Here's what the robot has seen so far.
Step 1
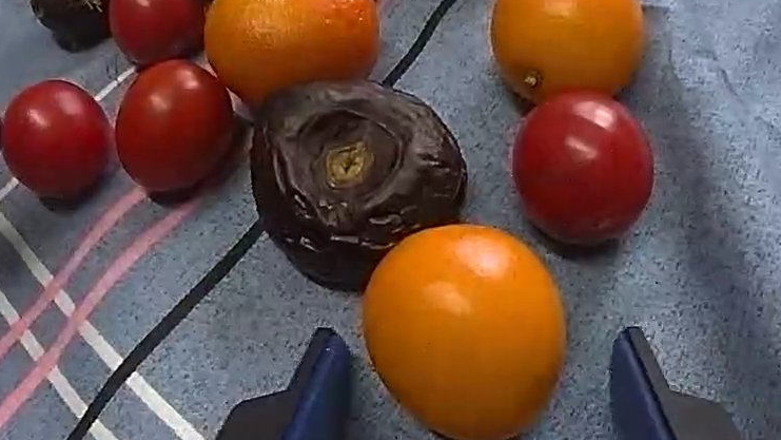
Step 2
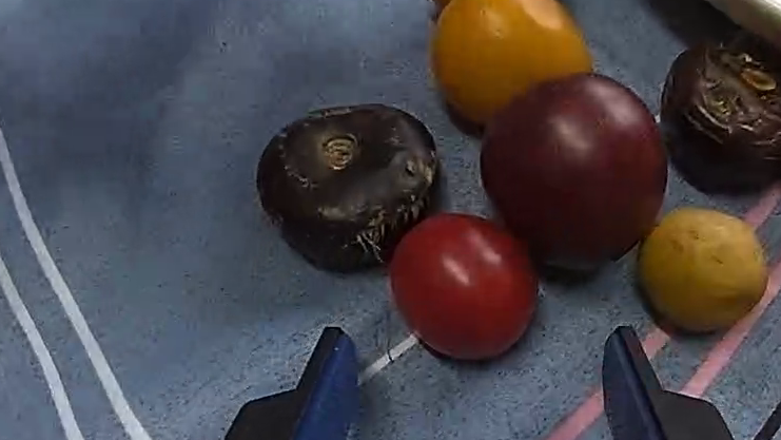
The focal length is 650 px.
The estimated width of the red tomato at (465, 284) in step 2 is 31 millimetres.
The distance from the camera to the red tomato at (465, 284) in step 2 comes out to 124 millimetres.
